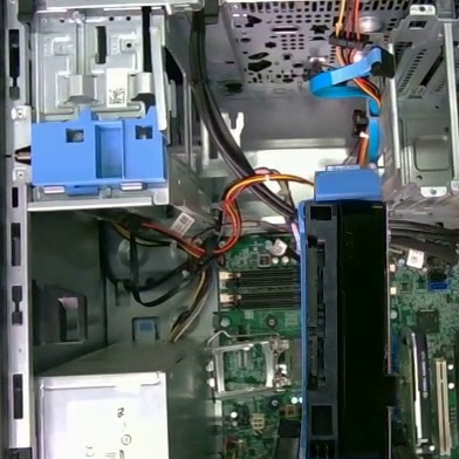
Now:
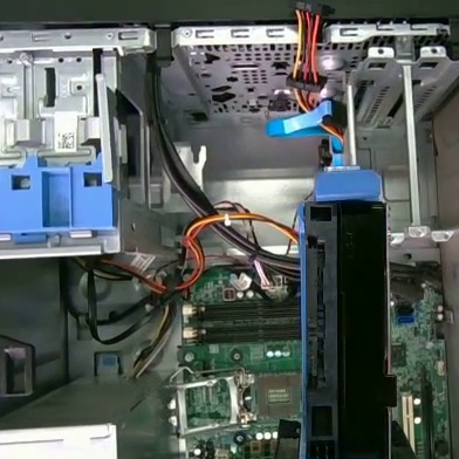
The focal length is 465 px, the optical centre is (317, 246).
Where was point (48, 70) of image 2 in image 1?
[99, 29]
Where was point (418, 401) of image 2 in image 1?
[451, 366]
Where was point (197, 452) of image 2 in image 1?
[233, 415]
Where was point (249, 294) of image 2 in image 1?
[285, 260]
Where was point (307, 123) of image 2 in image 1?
[355, 73]
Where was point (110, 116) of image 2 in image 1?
[161, 70]
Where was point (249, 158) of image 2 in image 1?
[283, 129]
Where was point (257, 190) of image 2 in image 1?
[291, 157]
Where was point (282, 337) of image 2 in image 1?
hidden
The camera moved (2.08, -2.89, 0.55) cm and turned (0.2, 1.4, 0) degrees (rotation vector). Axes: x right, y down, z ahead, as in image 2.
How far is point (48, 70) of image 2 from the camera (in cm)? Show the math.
Match in image 1: (99, 29)
Lens distortion: small
With the camera's turn undone = (99, 29) rotated by (-0.2, -1.4, 0) degrees = (85, 28)
Disparity in y = 28 − 70 = -42 px
Pixels from centre = 28 − 246 = -218 px
Depth = (focal length × move down − pixels from centre × move ahead) ÷ disparity = (465 × (-2.89) − (-218) × 0.55) ÷ (-42) = (-1343.85 − (-119.9)) ÷ (-42) = -1223.95 ÷ (-42) = 29.1 cm
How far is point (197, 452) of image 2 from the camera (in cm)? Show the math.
Match in image 1: (233, 415)
Lens distortion: small
With the camera's turn undone = (233, 415) rotated by (-0.2, -1.4, 0) degrees = (221, 418)
Disparity in y = 418 − 452 = -34 px
Pixels from centre = 418 − 246 = 172 px
Depth = (focal length × move down − pixels from centre × move ahead) ÷ disparity = (465 × (-2.89) − 172 × 0.55) ÷ (-34) = (-1343.85 − 94.6) ÷ (-34) = -1438.45 ÷ (-34) = 42.3 cm
